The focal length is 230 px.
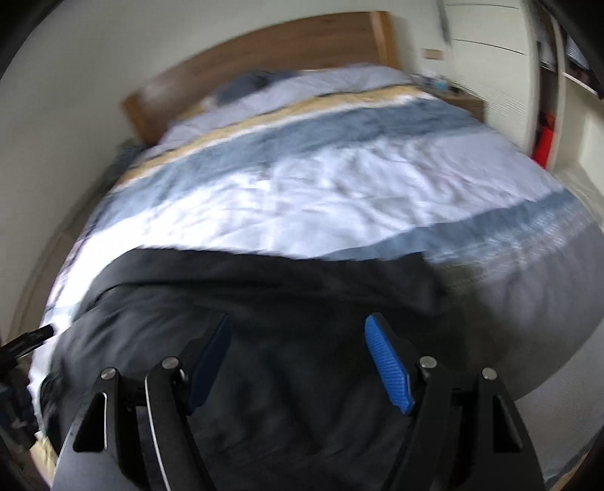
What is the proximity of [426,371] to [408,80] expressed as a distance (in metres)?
1.285

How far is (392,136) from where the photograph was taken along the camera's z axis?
1.667 feet

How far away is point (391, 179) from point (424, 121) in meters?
0.384

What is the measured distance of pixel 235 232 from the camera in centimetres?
41.1

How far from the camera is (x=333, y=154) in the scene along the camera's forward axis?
50.0 centimetres

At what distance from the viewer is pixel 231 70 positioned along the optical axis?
104.0cm

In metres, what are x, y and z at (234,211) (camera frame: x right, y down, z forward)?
(-0.131, -0.087, 0.454)

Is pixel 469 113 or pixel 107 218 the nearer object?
pixel 469 113

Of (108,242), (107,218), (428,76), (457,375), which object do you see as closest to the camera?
(457,375)

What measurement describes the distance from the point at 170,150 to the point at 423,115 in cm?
119.2

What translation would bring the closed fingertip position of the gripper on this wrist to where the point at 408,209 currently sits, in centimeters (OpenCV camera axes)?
(16.8, -10.5, 19.7)

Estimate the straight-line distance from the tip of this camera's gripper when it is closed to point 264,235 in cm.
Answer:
27.2

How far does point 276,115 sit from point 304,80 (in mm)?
293

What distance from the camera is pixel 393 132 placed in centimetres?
52.5

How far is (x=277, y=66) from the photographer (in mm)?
1052

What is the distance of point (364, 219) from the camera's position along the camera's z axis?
0.339m

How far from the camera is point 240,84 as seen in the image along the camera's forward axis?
1062 millimetres

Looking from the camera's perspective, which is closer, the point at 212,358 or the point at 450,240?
the point at 212,358

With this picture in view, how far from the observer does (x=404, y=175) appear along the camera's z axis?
0.385 m

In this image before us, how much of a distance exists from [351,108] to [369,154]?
0.409m

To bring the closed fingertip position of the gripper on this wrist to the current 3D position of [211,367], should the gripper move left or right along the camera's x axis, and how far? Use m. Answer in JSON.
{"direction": "left", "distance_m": 0.036}

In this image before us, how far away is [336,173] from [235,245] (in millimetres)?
243

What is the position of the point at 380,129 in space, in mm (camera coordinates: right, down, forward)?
(226, -345, 547)

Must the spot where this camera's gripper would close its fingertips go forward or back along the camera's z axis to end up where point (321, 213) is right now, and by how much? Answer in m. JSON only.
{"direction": "forward", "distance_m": 0.246}

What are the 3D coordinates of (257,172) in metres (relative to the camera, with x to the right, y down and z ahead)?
(-0.104, -0.202, 0.541)

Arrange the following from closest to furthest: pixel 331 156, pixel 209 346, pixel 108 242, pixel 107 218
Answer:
1. pixel 209 346
2. pixel 331 156
3. pixel 108 242
4. pixel 107 218
